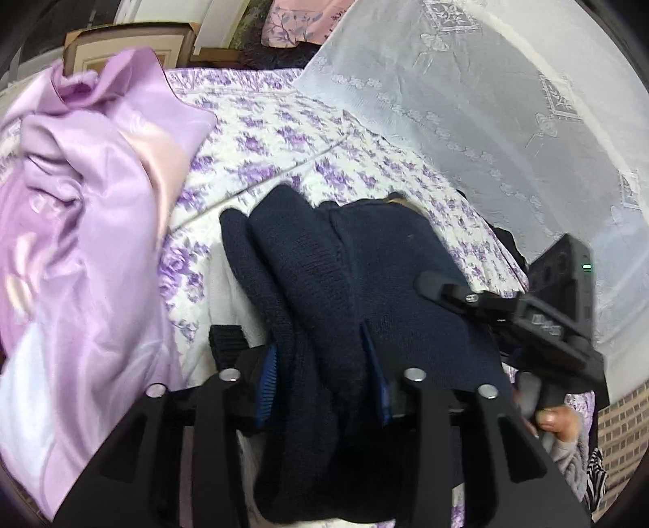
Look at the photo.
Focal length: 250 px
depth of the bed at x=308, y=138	0.422 meters
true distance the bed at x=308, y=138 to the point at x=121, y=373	0.451 meters
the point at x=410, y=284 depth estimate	0.140 meters
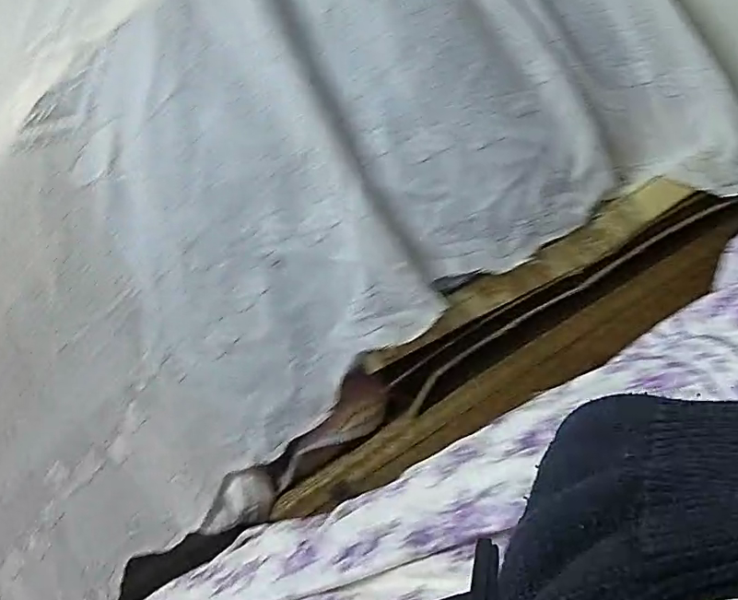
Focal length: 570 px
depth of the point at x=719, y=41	0.558 meters
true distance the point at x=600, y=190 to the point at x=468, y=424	0.295 meters
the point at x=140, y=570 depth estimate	0.675 meters
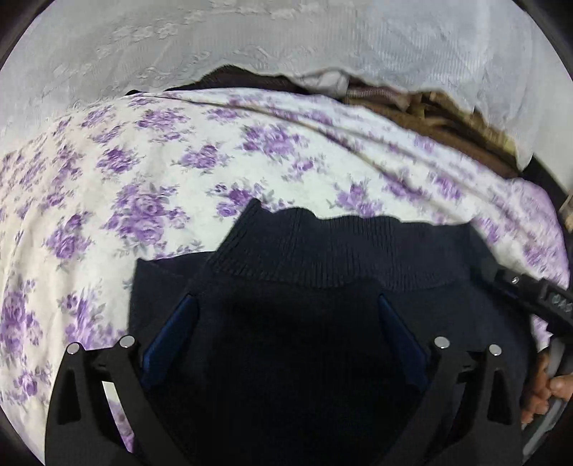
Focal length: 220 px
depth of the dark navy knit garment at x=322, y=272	0.129 meters
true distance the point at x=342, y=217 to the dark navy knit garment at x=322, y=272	0.050 meters
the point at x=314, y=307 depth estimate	0.117 meters
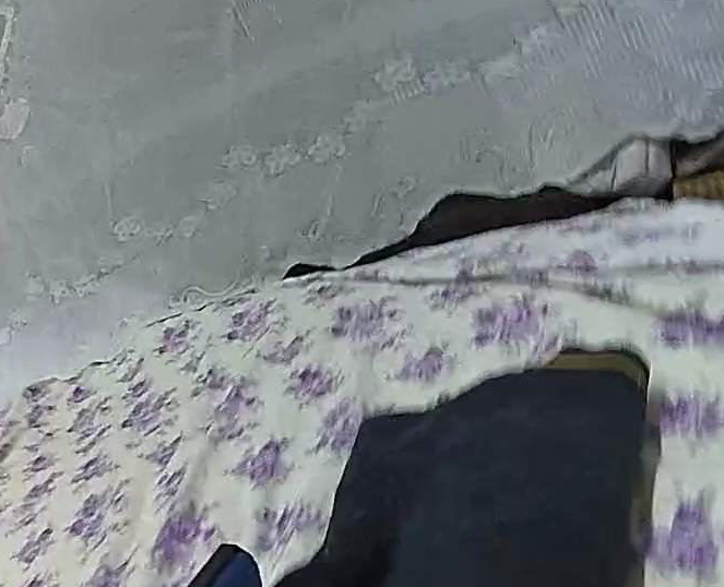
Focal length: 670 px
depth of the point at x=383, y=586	0.295 meters
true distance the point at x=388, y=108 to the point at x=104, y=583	0.577 meters
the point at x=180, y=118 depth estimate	0.850 meters
